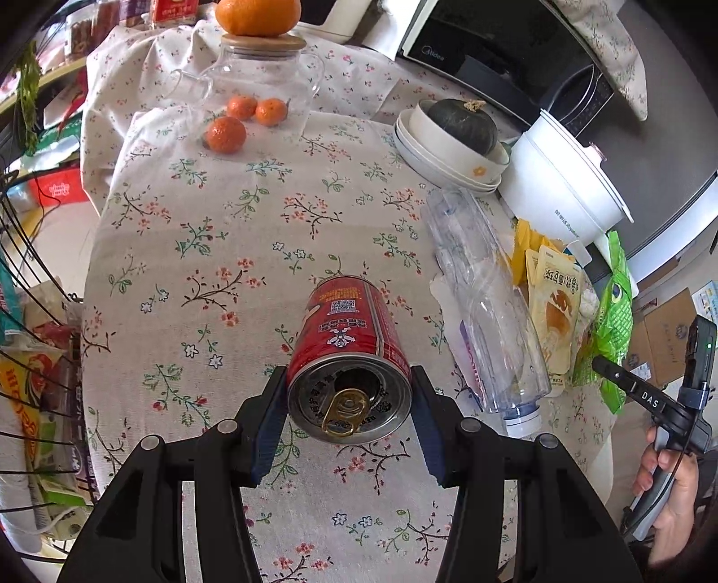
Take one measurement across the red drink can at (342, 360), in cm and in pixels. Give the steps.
Actual size ≈ 4.5 cm
Edge pixels: (291, 360), (407, 360)
Size in pixels = 407 - 291 = 116 px
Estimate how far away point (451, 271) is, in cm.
23.6
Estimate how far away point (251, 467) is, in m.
0.061
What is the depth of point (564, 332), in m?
0.226
